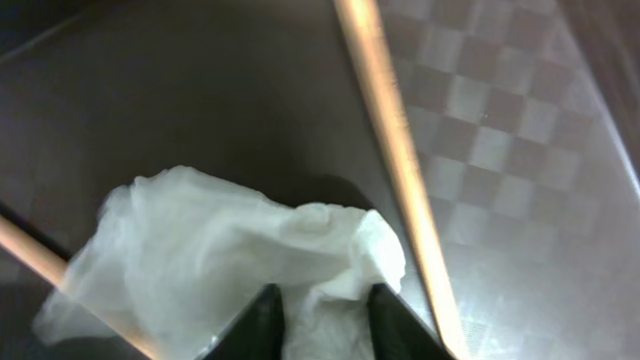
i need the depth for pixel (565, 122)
About 10.6 centimeters
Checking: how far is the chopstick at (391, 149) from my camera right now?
About 10.4 centimeters
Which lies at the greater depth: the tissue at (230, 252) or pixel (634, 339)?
Pixel (634, 339)
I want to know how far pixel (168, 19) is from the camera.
About 9.6 centimeters
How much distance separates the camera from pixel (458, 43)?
About 10.1 centimeters
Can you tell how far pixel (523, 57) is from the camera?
About 10.3 centimeters
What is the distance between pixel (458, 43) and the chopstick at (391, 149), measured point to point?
About 3.8 centimeters
